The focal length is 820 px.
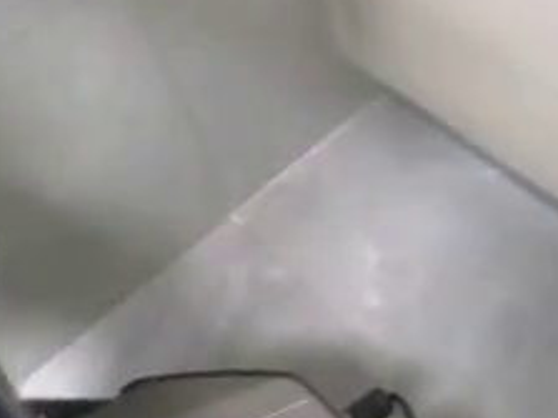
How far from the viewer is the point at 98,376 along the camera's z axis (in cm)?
101.3

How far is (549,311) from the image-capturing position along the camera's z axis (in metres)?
0.853

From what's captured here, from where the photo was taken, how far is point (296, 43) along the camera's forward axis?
95.9cm

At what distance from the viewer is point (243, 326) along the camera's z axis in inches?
38.16

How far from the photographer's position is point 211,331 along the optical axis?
0.984 meters

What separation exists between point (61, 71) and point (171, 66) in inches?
4.84

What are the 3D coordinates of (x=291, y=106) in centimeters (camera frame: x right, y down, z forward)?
(1.4, -12.1, 100.7)

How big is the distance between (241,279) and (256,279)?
0.020 metres

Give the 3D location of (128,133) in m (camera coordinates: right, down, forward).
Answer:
(-0.160, -0.079, 0.883)

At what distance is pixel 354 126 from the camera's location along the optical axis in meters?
1.059

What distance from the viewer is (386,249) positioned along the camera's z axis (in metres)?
0.960

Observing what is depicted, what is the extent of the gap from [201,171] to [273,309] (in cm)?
18.4

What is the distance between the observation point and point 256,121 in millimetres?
985

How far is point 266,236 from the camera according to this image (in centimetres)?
102.5

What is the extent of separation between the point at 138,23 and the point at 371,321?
0.400 metres

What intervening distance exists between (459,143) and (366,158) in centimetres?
11.3

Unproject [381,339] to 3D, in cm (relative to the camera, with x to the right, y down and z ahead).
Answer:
(11.1, 14.3, 89.6)

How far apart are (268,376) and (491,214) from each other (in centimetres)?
39.5
